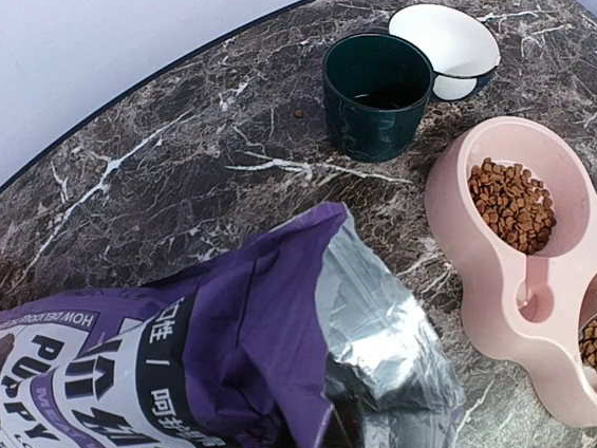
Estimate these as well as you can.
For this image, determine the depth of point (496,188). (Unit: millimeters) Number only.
281
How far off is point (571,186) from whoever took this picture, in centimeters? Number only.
25.9
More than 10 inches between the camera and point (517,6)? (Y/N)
Y
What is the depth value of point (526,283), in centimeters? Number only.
22.6
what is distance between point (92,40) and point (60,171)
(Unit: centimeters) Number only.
15.4
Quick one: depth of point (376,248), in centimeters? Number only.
29.6
